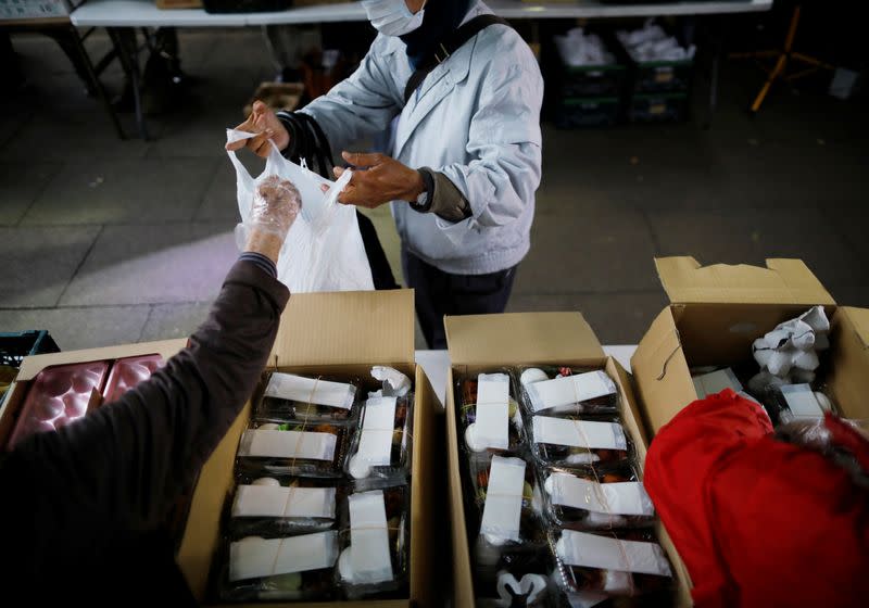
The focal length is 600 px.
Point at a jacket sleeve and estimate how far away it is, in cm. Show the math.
Pixel: (503, 139)
Edges: (488, 224), (516, 35)
Size in the image = √((516 - 488)² + (224 - 35)²) = 191 px
True size ≈ 33.2 cm
Depth = focal length · true size / size in the image = 600 · 33.2 / 191 = 104.3 cm
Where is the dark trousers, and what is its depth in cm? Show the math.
Pixel: (453, 294)
Edges: (415, 295), (508, 294)
Size in the image = √((508 - 415)² + (295 - 294)²) = 93 px
True size ≈ 22.2 cm
Depth = focal length · true size / size in the image = 600 · 22.2 / 93 = 143.2 cm
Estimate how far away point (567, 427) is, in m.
1.00
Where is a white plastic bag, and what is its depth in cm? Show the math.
Pixel: (313, 229)
Edges: (233, 129), (356, 290)
Size in the image = √((356 - 233)² + (290 - 129)²) = 203 px
True size ≈ 39.0 cm
Depth = focal length · true size / size in the image = 600 · 39.0 / 203 = 115.3 cm
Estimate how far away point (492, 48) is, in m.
1.05
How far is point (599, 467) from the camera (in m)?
0.97
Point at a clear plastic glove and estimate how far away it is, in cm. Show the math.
Pixel: (269, 216)
Edges: (250, 250), (287, 180)
Size in the image = √((287 - 250)² + (250 - 180)²) = 79 px
True size ≈ 12.5 cm
Depth = focal length · true size / size in the image = 600 · 12.5 / 79 = 94.9 cm
